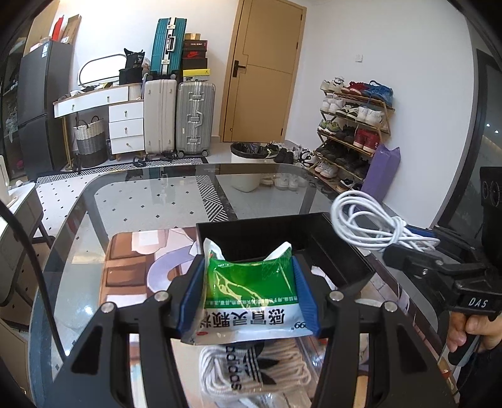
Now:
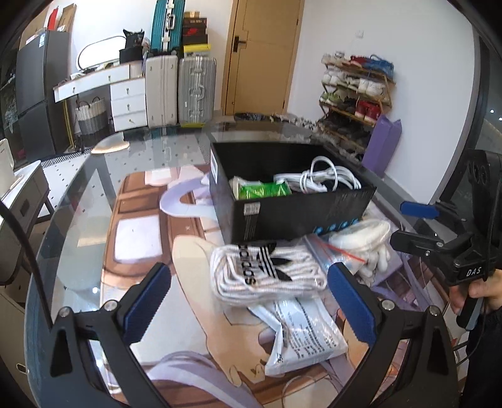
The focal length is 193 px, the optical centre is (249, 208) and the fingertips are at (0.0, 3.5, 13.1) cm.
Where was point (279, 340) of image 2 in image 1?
out of view
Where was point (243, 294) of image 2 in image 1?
[230, 395]
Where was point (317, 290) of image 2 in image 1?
[301, 386]
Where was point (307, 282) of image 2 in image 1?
[291, 382]
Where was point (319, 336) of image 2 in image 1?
out of view
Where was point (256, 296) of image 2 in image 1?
[242, 396]
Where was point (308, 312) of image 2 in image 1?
[291, 400]
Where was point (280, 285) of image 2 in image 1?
[264, 387]
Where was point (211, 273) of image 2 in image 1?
[200, 375]
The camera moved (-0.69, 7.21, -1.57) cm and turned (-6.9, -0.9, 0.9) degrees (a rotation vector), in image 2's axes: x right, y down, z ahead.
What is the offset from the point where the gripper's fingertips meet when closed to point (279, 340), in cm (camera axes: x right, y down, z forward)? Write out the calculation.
Match in image 1: out of view, so can't triangulate
Estimated depth ~ 11.4 cm
Right of the camera ~ 2.1 cm
Down from the camera ~ 9.5 cm
Offset = (right, down, depth) - fingertips = (2.1, 9.5, 11.4) - (0.0, 3.5, 13.1) = (2.1, 6.0, -1.7) cm
Between the fingers? no
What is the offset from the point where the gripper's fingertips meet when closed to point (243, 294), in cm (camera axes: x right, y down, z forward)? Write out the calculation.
Match in image 1: (230, 395)
Lens distortion: too large to triangulate
Estimated depth ~ 13.0 cm
Right of the camera ~ -0.4 cm
Down from the camera ~ 6.2 cm
Offset = (right, down, depth) - fingertips = (-0.4, 6.2, 13.0) - (0.0, 3.5, 13.1) = (-0.4, 2.7, -0.1) cm
Between the fingers? no
